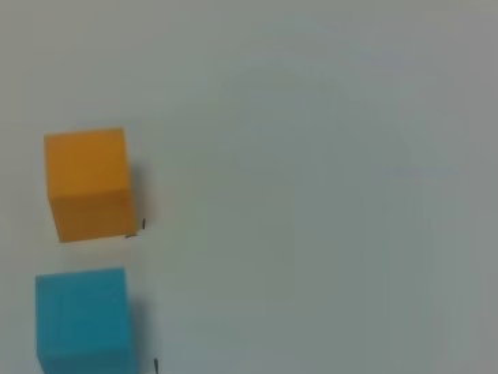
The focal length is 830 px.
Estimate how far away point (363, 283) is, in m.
0.420
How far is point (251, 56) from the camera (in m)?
0.512
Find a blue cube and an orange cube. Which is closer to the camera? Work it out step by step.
Blue cube: at (83, 328), depth ≈ 35.9 cm
Orange cube: at (86, 184), depth ≈ 40.3 cm
Comparison: 35.9 < 40.3
Closer: blue cube
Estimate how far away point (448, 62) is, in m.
0.509
